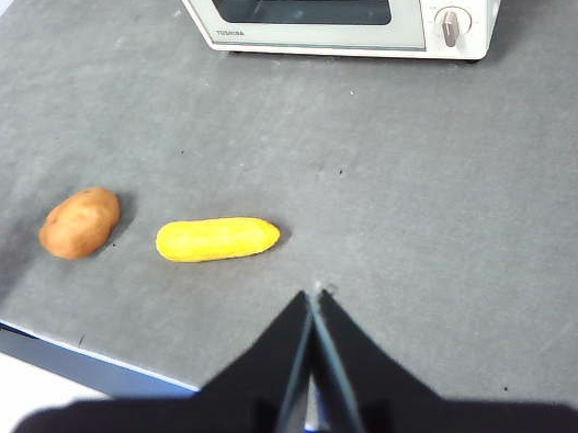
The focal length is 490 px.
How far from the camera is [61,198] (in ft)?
2.16

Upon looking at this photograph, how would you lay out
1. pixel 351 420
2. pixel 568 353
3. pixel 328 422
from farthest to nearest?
pixel 568 353 > pixel 328 422 > pixel 351 420

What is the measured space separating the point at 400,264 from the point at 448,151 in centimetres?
13.7

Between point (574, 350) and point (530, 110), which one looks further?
point (530, 110)

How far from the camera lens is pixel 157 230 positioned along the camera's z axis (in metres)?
0.58

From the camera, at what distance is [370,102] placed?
1.894ft

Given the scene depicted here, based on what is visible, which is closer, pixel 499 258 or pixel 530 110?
pixel 499 258

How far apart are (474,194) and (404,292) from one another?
4.79 inches

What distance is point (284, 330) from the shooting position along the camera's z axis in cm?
10.5

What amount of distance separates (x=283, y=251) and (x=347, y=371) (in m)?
0.43

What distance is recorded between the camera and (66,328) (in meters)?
0.56

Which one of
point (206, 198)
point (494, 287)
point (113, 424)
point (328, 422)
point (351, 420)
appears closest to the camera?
point (113, 424)

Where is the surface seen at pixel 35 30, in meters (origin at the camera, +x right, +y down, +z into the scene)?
(-0.444, -0.328, 0.891)

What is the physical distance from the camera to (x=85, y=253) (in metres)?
0.58

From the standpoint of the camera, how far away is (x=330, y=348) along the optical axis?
0.319 ft

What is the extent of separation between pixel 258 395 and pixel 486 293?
39.4cm

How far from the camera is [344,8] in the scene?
0.54 metres

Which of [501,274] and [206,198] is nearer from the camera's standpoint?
[501,274]

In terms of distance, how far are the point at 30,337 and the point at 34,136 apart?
12.33 inches

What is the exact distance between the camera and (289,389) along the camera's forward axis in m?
0.09

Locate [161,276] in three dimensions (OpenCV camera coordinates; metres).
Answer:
(-0.138, 0.066, 0.549)

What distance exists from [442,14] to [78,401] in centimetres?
51.7

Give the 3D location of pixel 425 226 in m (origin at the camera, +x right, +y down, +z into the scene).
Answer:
(0.133, 0.010, 0.479)
